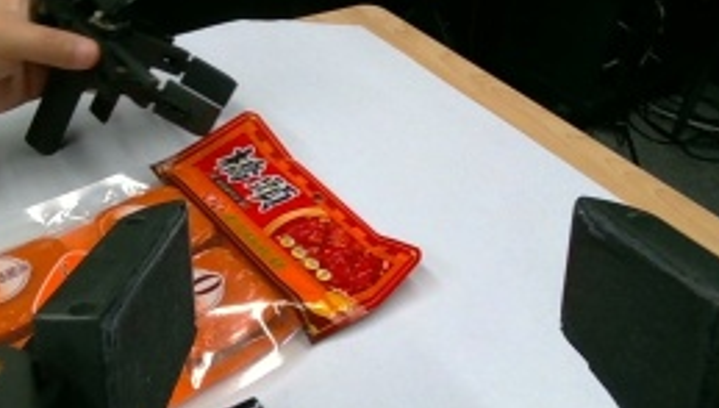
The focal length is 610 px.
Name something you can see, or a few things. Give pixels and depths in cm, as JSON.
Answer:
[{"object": "bag", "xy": [281, 212], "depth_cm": 39.2}]

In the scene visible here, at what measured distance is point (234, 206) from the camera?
390 mm

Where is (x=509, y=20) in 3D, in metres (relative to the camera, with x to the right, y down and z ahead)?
(0.413, -0.508, 1.689)

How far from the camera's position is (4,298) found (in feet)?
0.99

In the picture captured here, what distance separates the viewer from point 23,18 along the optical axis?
36.5 centimetres

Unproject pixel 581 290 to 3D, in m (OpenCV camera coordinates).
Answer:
(0.034, 0.013, 0.096)

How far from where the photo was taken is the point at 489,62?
176.0 centimetres

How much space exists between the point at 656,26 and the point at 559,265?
66.59 inches

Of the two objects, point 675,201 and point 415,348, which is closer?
point 415,348

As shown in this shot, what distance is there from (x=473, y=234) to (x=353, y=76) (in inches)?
8.56

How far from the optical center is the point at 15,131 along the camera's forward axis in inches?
17.67

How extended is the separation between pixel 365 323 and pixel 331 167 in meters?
0.14

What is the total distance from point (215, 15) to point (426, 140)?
1025 millimetres

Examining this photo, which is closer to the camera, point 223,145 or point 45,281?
point 45,281

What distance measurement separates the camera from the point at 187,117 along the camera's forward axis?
1.277 ft

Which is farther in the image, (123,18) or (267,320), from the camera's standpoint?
(123,18)

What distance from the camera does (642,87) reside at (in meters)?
1.84

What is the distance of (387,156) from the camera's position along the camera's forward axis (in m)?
0.46
